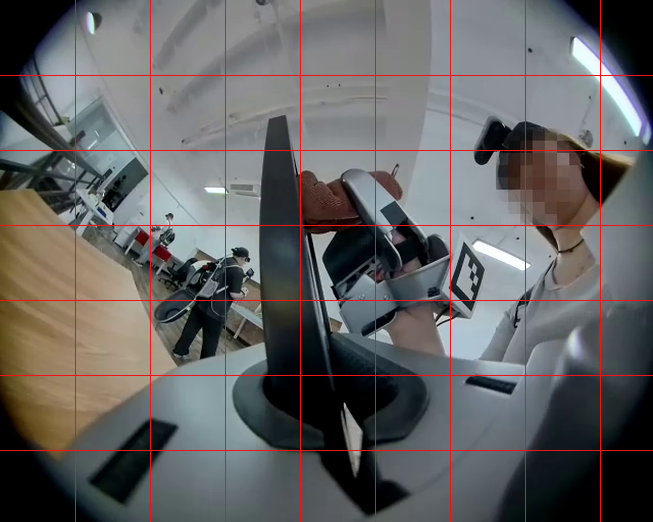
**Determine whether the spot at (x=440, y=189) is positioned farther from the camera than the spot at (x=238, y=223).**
no

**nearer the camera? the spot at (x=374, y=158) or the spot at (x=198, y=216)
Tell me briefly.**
Pretty sure it's the spot at (x=374, y=158).

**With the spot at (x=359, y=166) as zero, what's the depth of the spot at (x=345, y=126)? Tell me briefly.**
I'd say -0.50 m.

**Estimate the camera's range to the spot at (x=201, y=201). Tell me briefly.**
I'd estimate 4.73 m.

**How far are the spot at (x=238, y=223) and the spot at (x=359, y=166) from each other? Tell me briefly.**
Roughly 4.56 m in a straight line.

